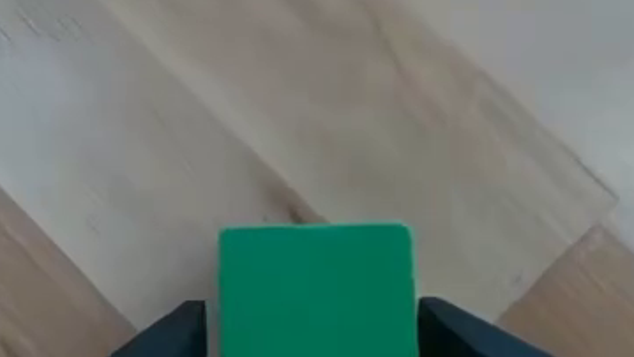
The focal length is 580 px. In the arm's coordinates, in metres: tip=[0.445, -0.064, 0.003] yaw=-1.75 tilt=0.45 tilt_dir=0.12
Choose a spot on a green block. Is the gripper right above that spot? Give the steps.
Green block: at (313, 278)
Where the gripper would land: (317, 321)
Offset right in the image ~ 0.001 m
Offset up in the image ~ 0.008 m
Image right, in the arm's axes = (cos(yaw), sin(yaw)) = (cos(-1.75), sin(-1.75)) = (-0.178, -0.984)
Image up, in the arm's axes = (-sin(yaw), cos(yaw)) = (0.984, -0.178)
Move = offset right * image right + offset up * image up = 0.001 * (-0.178, -0.984) + 0.008 * (0.984, -0.178) = (0.008, -0.002) m
Target = tip + move = (0.445, -0.064) + (0.008, -0.002) = (0.453, -0.066) m
Length of the move = sqrt(0.008**2 + (-0.002)**2) = 0.008 m
Lined up (within 0.02 m)? 0.008 < 0.02, so yes
